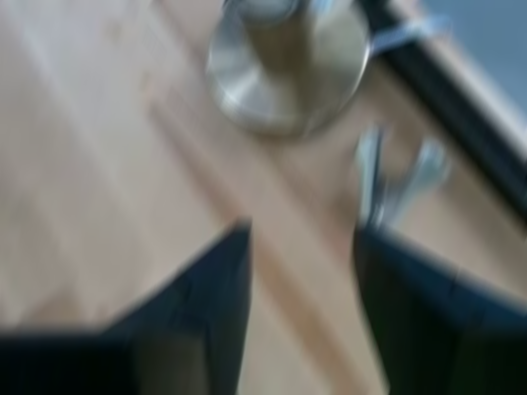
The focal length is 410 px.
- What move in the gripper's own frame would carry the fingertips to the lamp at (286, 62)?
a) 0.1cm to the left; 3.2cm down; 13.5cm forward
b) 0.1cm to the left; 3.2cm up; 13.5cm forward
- b) 0.1cm to the left; 3.2cm up; 13.5cm forward
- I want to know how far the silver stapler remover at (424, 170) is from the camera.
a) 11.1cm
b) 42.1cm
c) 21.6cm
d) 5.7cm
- c) 21.6cm
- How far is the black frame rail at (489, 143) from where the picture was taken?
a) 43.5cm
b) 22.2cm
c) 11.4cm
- b) 22.2cm
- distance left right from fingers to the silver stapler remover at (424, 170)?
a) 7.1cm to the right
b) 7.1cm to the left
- a) 7.1cm to the right
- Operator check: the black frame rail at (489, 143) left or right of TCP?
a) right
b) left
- a) right
